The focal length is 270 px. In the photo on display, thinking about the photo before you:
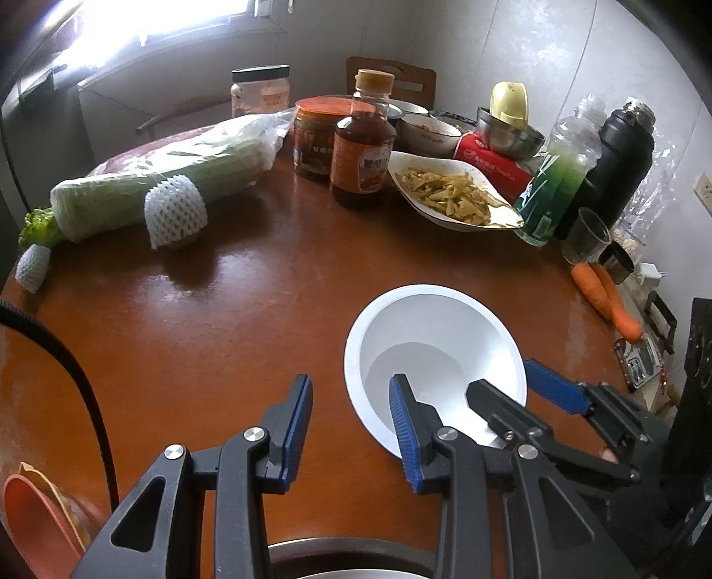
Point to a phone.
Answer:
(641, 365)

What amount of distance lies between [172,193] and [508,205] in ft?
1.240

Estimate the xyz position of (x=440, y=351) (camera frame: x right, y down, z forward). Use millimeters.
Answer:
(63, 29, 190)

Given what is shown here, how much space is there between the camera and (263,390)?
0.167 meters

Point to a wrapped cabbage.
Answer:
(111, 197)

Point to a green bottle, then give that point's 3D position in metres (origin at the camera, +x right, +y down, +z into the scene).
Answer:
(561,174), at (0.245, -0.161, 0.222)

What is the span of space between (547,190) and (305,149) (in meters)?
0.298

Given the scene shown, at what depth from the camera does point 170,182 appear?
0.178 m

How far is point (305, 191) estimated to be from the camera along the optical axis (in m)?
0.295

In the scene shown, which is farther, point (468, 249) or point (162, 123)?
point (162, 123)

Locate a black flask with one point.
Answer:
[619, 156]

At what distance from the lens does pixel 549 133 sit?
0.547 m

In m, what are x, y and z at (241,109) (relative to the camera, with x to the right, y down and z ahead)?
(-0.175, -0.315, 0.314)

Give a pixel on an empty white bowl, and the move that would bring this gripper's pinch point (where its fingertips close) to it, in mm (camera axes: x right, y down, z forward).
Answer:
(427, 352), offset (53, -5, 58)

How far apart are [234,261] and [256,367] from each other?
10.3 centimetres

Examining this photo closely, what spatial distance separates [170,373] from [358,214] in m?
0.236

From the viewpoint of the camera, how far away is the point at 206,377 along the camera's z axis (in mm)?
165

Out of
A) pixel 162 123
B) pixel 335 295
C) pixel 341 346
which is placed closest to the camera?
pixel 341 346

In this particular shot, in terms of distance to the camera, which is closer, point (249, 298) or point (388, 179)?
point (249, 298)

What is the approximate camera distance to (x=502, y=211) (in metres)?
0.296

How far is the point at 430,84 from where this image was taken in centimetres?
85.4

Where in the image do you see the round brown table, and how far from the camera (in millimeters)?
[223, 321], 190 millimeters

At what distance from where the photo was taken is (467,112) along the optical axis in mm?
806
